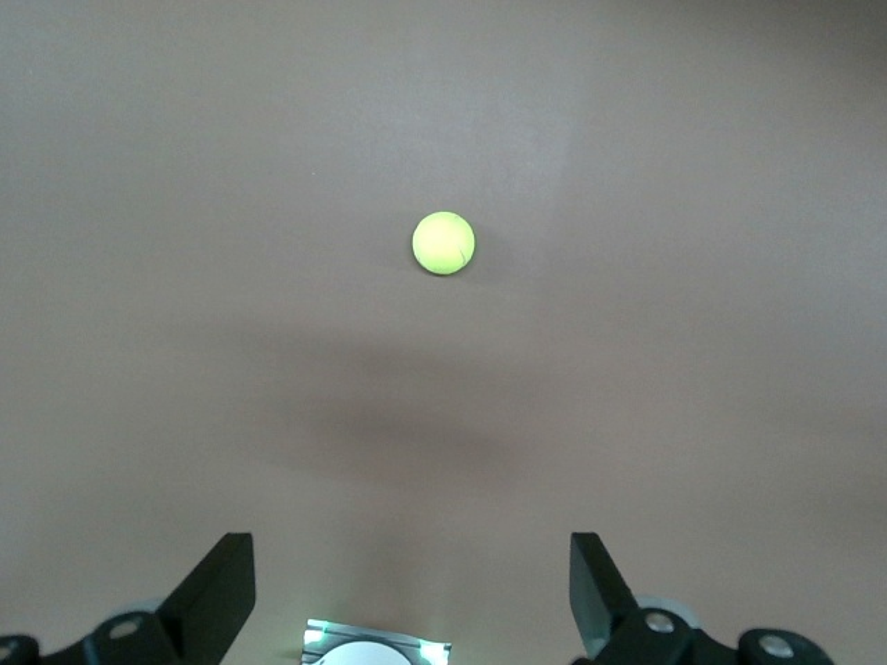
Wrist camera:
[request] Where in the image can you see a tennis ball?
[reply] (444, 244)
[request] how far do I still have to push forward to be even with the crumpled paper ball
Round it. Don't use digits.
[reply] no crumpled paper ball visible
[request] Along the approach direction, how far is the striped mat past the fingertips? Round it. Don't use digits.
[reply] no striped mat in view
